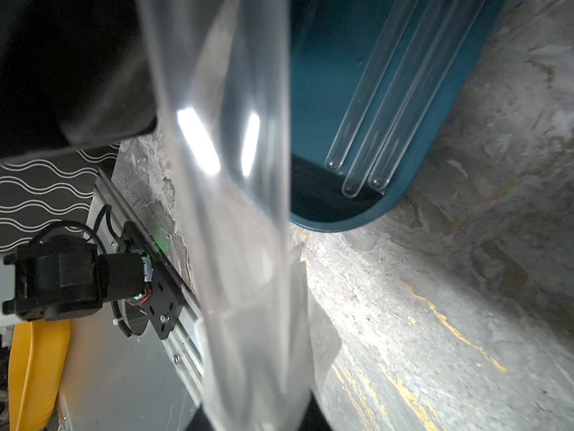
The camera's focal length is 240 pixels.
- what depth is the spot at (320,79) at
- 8.6 in
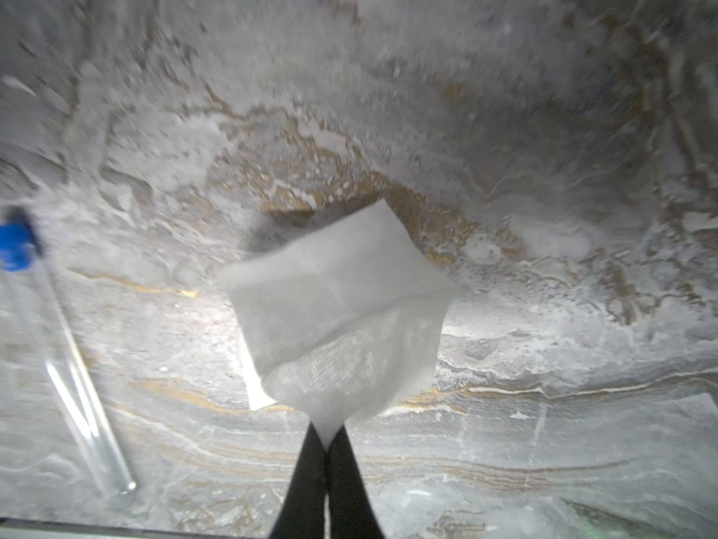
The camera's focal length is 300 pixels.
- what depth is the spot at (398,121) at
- 5.1 in
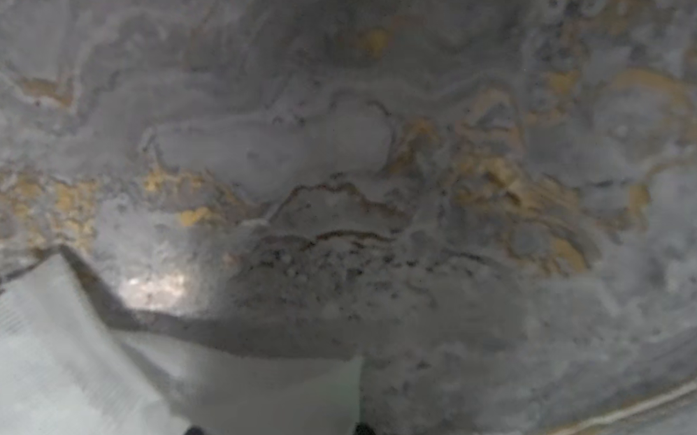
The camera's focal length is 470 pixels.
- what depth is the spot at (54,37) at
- 2.6 in
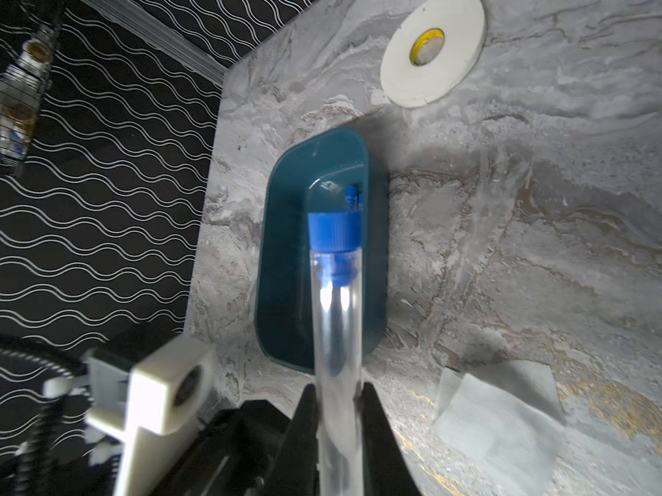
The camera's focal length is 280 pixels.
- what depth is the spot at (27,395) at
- 19.7 in
